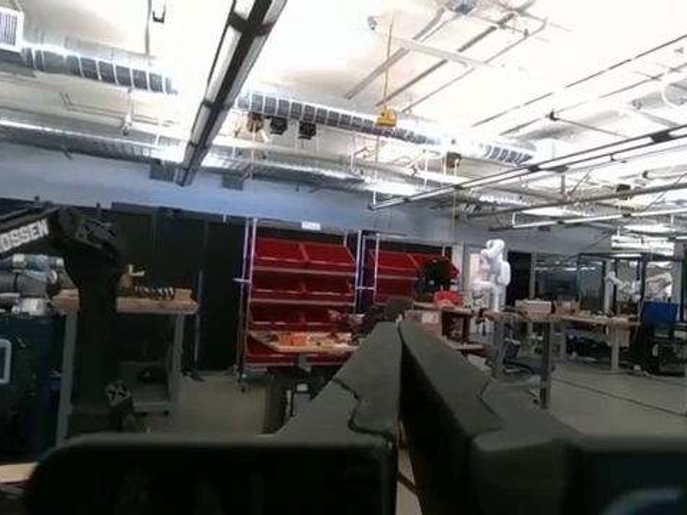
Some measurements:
Could you estimate how far the surface at x=378, y=246 is from the camera in m? No need to be exact.
about 4.8 m
Of the surface at x=129, y=123 and the surface at x=75, y=59, which is a longer way from the camera?
the surface at x=129, y=123
i need the depth for the surface at x=511, y=168
I need it in m. No need to be exact.
about 4.7 m
Give me the depth of the surface at x=215, y=351. I need it in m. No need to be exact.
about 4.2 m
Please report the distance between the lens and the surface at x=231, y=97. I need it in m. No need to be exact.
about 2.7 m
What's the distance from my viewpoint to the surface at x=358, y=198 in m? No need to be exact.
about 5.3 m
